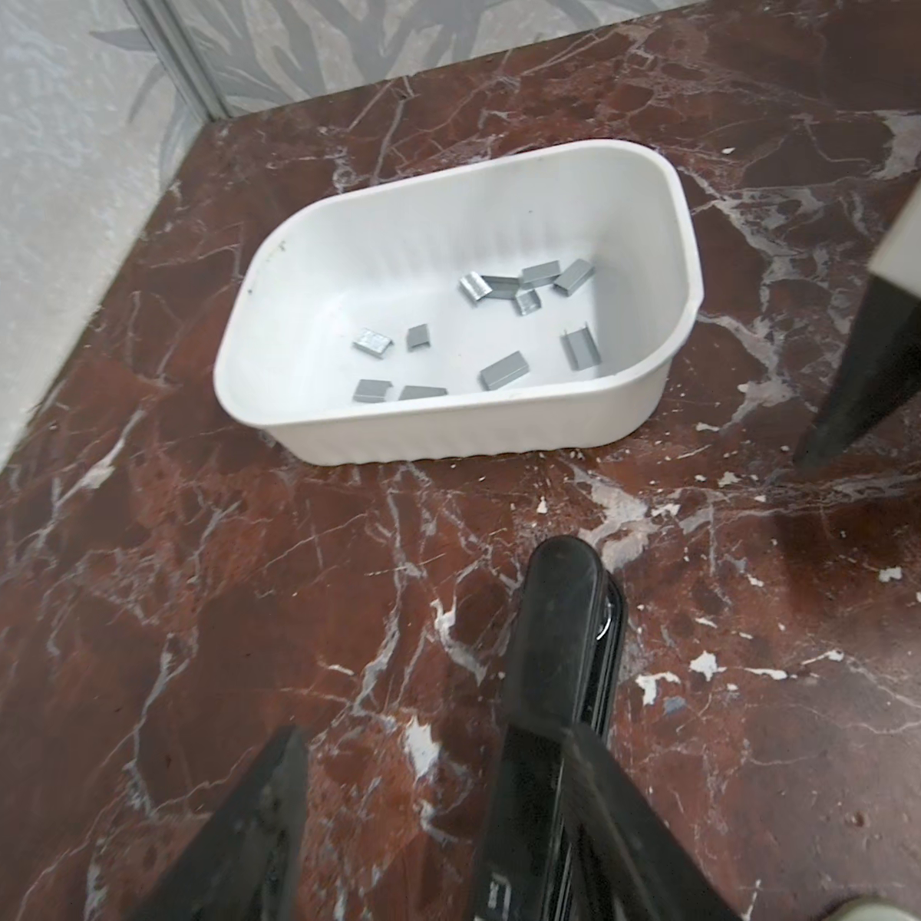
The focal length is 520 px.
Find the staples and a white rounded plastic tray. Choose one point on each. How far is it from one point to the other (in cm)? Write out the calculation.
Staples: pixel (502, 371), depth ~ 30.0 cm
White rounded plastic tray: pixel (418, 435), depth ~ 26.0 cm
Gap in the image plane ~ 6.0 cm
Depth gap = 30.0 - 26.0 = 4.0 cm
Straight-line distance = sqrt(gap in the image plane**2 + depth gap**2) = sqrt(6.0**2 + 4.0**2) = 7.2 cm
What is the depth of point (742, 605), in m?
0.22
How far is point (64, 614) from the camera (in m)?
0.32
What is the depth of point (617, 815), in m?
0.07
